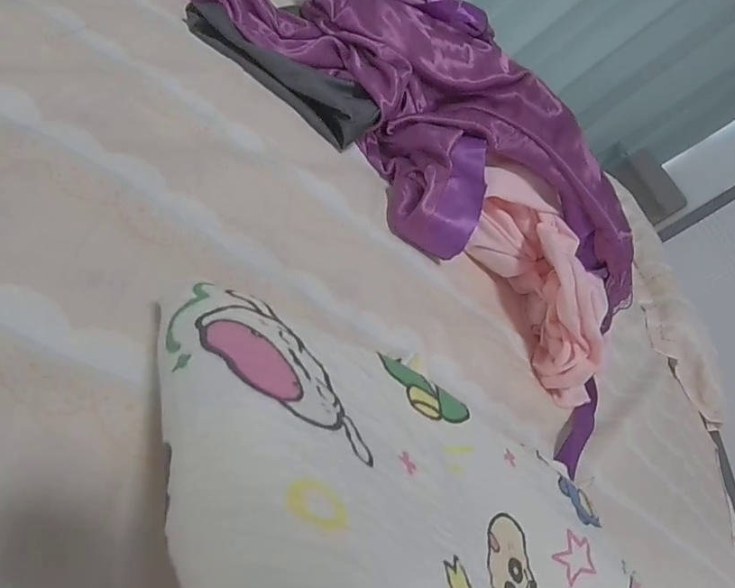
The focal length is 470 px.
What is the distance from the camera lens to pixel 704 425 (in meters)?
0.986

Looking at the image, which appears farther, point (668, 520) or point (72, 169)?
point (668, 520)

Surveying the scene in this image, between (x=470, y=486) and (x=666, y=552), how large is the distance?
15.66 inches

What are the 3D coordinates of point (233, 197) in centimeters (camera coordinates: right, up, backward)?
(-5.8, 4.4, -20.4)

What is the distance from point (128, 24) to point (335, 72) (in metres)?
0.144

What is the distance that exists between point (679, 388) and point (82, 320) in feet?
3.503

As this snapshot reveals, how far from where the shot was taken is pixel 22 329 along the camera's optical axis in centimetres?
10.7

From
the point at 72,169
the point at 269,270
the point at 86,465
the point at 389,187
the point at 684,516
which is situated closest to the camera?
the point at 86,465

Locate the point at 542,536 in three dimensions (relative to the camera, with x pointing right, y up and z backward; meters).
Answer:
(0.072, -0.093, -0.166)

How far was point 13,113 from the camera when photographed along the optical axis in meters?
0.144

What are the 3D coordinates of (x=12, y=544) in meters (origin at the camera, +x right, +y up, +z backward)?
(-0.079, -0.053, -0.076)

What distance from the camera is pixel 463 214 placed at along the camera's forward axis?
0.958 ft

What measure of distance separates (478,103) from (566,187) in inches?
3.67

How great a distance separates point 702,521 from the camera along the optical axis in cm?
57.0

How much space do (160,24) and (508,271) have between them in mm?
283

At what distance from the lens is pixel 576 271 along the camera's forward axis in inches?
12.93

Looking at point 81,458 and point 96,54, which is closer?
point 81,458

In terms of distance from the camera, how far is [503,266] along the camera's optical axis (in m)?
0.351

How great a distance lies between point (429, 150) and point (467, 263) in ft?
0.278

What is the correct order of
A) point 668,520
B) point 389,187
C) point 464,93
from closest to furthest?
point 389,187
point 464,93
point 668,520

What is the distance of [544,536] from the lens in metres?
0.167

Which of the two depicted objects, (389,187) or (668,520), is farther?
(668,520)

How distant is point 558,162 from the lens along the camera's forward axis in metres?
0.338
